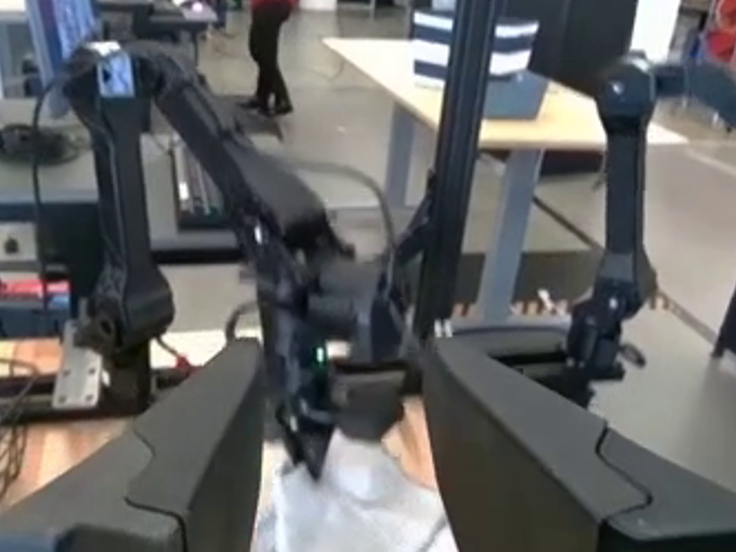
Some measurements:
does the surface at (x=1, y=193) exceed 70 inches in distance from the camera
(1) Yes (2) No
2
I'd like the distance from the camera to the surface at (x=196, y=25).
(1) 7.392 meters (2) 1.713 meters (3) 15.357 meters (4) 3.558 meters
4
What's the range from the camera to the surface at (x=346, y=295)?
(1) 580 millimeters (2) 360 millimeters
1
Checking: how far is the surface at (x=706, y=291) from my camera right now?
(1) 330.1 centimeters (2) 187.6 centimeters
1
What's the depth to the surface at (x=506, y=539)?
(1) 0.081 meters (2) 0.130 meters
1
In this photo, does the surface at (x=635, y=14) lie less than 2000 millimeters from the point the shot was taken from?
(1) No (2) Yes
1
